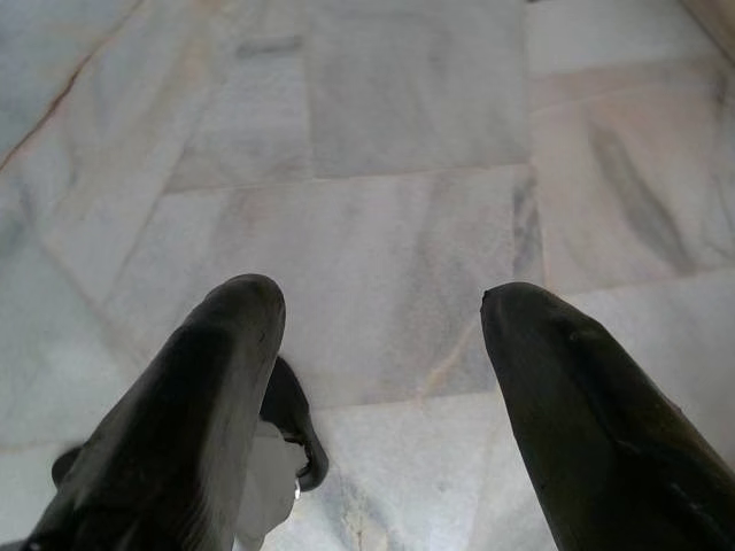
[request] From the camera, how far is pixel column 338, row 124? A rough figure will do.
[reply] approx. 675mm
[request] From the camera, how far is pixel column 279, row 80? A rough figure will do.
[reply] approx. 674mm
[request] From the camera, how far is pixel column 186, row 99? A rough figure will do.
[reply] approx. 670mm
